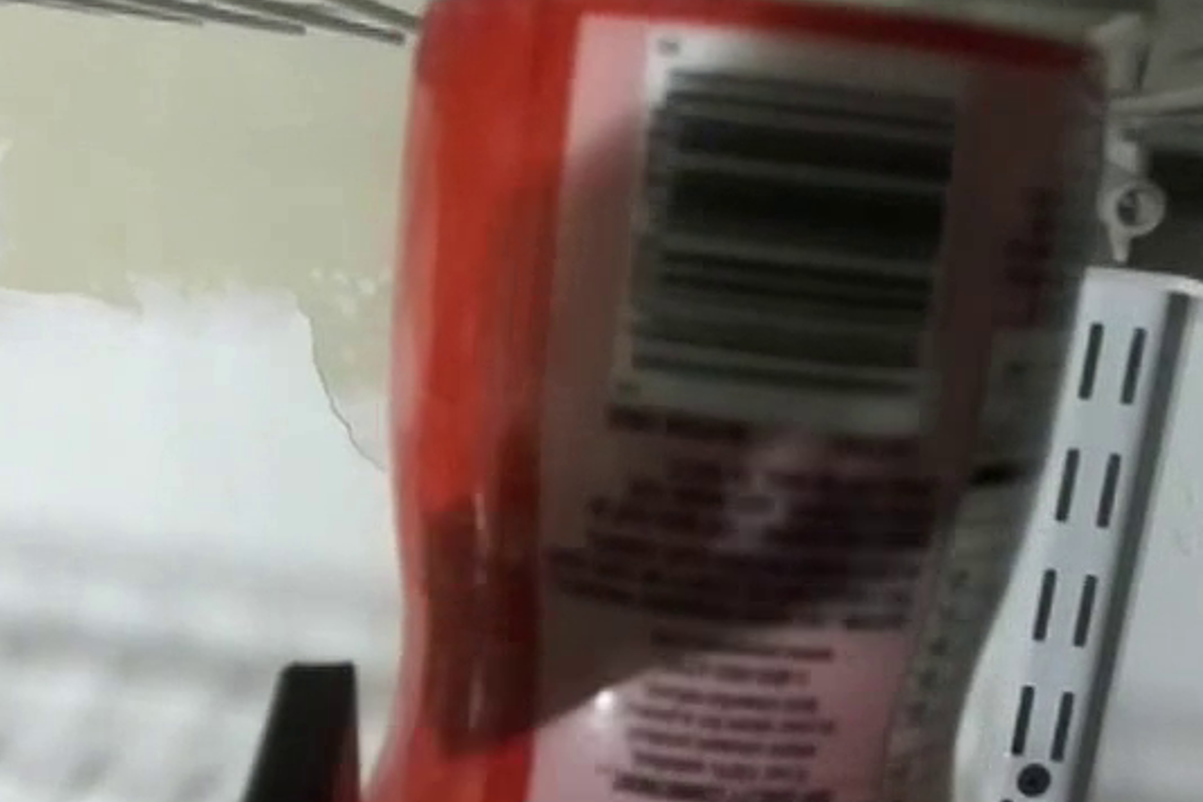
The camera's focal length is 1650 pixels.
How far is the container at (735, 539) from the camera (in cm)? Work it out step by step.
Actual size: about 6.1 cm
Opposite edges: (394, 513), (1005, 568)
Apparent size = sqrt((1005 - 394)^2 + (568 - 513)^2) = 613 px
Depth = focal length * actual size / apparent size = 1650 * 6.1 / 613 = 16.4 cm
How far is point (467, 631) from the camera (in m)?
0.17
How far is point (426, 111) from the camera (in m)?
0.17
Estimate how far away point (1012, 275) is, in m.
0.15
